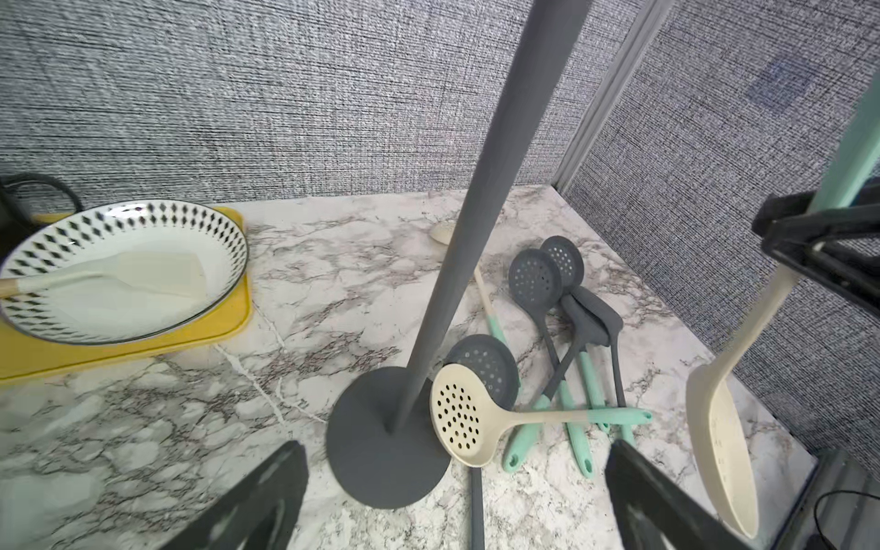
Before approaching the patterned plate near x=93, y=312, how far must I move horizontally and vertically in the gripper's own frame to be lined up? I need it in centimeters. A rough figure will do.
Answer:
Left: 37 centimeters, down: 8 centimeters.
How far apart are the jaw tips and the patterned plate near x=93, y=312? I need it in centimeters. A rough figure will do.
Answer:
43 centimeters.
